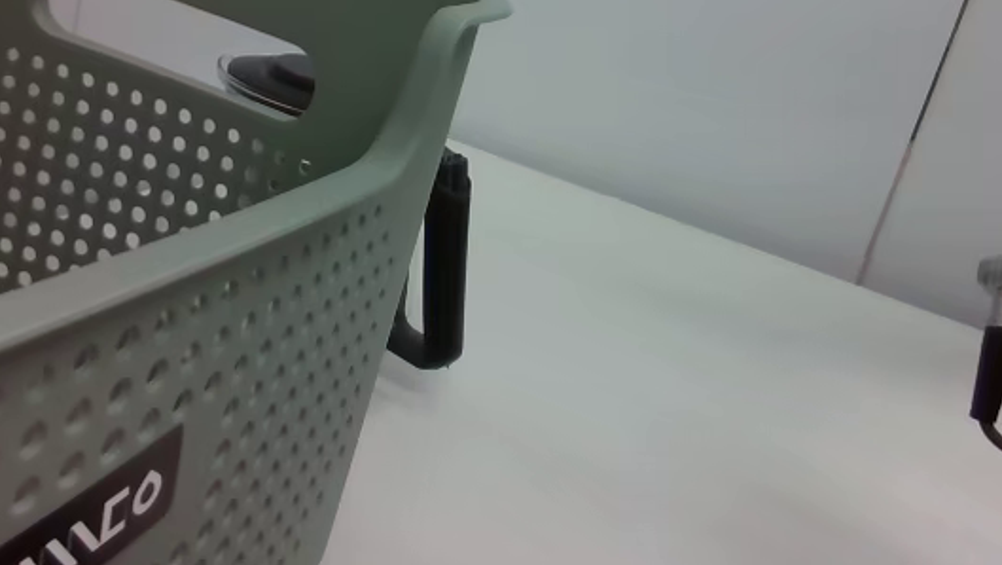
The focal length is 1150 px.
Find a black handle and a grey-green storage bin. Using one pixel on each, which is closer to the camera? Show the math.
Black handle: at (432, 347), depth ≈ 46.7 cm
Grey-green storage bin: at (125, 433), depth ≈ 20.5 cm
Compare the depths: 20.5 < 46.7
Closer: grey-green storage bin
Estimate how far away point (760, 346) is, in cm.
64.5
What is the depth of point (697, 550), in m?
0.434
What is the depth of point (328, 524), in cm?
34.6
